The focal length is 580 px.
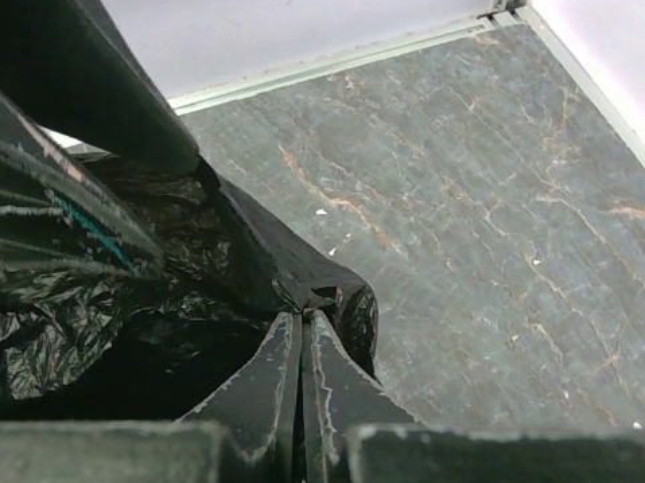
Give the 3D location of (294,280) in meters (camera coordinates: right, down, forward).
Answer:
(-0.008, 0.011, 0.157)

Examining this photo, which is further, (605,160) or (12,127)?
(605,160)

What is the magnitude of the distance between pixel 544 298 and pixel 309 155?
0.271 m

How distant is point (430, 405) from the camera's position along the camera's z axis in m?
0.465

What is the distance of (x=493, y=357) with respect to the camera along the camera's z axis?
1.587 ft

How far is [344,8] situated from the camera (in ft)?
2.325

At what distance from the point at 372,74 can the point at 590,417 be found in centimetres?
42.4

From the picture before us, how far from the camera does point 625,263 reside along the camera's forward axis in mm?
525

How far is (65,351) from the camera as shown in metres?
0.219

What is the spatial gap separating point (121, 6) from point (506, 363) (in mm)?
527

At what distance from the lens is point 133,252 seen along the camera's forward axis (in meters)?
0.171

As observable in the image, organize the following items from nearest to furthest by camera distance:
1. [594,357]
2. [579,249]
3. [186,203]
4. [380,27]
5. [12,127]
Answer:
[12,127], [186,203], [594,357], [579,249], [380,27]

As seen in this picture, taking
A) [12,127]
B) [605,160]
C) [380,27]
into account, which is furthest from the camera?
[380,27]

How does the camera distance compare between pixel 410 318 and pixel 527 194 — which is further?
pixel 527 194

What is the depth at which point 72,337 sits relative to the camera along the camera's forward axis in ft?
0.716

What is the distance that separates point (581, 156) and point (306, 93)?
0.299 metres

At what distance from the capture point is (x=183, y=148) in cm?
20.2

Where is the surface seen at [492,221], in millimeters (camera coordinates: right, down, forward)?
(161, -19, 557)

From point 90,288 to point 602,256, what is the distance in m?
0.463

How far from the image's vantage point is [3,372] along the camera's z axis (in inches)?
8.90

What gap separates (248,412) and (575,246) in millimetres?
515

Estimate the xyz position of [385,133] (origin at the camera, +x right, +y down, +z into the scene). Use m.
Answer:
(0.067, -0.114, 0.624)
